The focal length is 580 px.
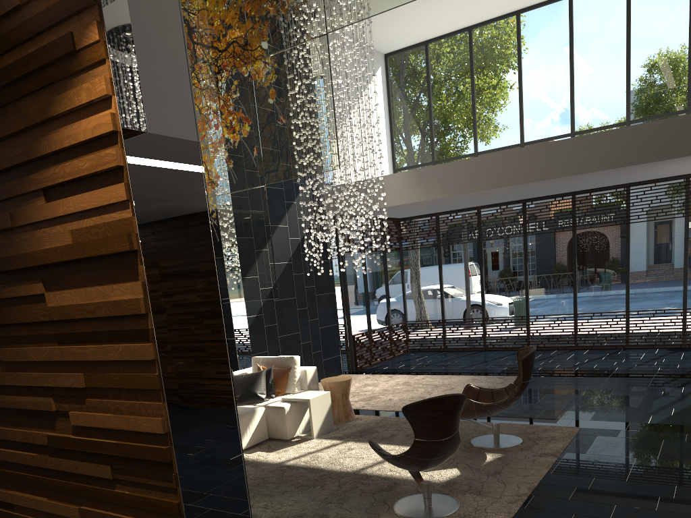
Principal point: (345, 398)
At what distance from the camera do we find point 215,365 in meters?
2.00

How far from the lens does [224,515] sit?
2059 mm

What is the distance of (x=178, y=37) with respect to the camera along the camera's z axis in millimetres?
1823

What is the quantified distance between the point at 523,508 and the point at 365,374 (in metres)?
6.33

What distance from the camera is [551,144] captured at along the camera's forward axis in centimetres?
816

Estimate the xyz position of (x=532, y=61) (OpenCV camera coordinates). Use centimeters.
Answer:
(325, -588, 1014)

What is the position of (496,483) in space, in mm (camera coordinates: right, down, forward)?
(1207, 677, 4658)

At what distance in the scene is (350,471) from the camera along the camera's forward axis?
5.29 metres

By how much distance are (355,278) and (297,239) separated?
181cm

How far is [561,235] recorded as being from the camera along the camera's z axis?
10.5 metres

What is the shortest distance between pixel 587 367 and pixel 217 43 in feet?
25.2

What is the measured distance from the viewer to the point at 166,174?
180 centimetres

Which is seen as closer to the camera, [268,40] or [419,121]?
[268,40]

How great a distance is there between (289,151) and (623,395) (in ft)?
18.8

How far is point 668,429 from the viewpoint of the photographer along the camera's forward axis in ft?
18.4

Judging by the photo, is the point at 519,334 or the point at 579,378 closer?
the point at 579,378

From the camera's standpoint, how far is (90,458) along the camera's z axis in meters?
2.11

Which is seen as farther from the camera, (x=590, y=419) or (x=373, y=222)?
(x=373, y=222)

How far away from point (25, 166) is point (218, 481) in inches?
48.4

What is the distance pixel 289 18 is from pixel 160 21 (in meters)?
1.10

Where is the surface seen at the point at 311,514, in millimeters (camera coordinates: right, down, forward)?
(-257, 877, 4390)

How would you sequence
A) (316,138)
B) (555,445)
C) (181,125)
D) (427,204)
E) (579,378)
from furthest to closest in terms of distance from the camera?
1. (427,204)
2. (579,378)
3. (555,445)
4. (316,138)
5. (181,125)

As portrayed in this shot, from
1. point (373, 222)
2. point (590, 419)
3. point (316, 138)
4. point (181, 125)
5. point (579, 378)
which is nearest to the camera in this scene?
point (181, 125)
